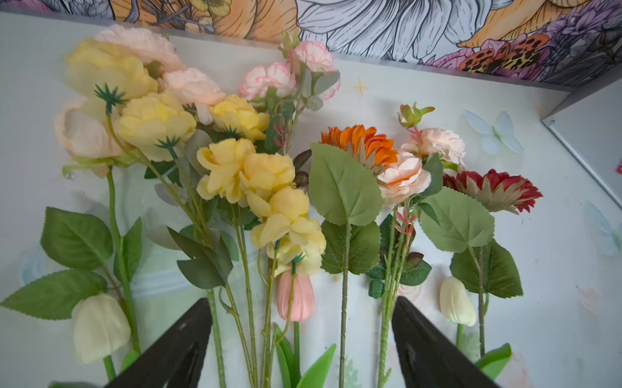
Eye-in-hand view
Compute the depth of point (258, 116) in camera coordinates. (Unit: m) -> 0.231
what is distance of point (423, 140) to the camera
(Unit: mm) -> 264
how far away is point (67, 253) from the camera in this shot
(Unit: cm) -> 17.7
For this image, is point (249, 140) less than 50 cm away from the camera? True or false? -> True.
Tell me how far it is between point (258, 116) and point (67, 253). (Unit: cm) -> 19.6
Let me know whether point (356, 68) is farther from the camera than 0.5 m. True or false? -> False.
